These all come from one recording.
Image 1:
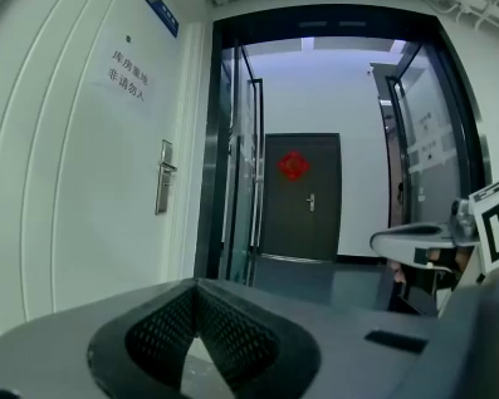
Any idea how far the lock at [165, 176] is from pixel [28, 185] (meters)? 0.56 m
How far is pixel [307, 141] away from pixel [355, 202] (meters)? 1.43 m
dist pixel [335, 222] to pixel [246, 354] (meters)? 3.81 m
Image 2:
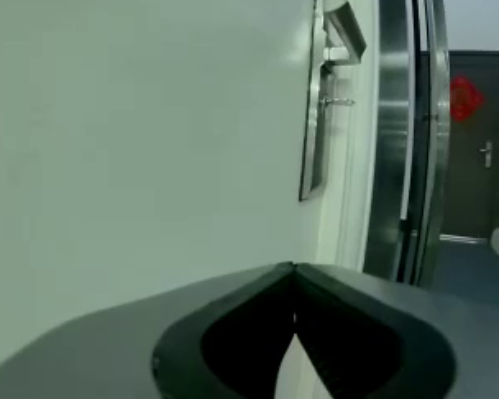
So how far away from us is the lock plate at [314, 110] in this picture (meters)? 0.29 m
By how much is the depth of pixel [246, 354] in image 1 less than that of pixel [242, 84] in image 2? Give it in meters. 0.12 m
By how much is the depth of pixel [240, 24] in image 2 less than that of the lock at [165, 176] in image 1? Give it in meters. 0.60 m
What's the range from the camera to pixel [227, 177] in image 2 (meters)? 0.21 m
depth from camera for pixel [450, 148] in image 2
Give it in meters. 2.32 m
